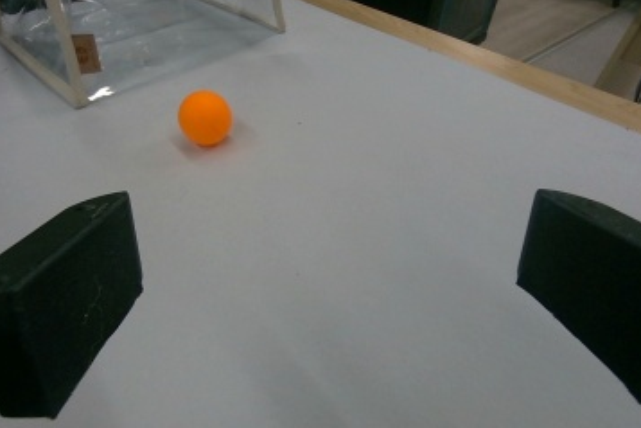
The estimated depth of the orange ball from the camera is 28 cm.
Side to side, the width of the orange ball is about 4 cm.
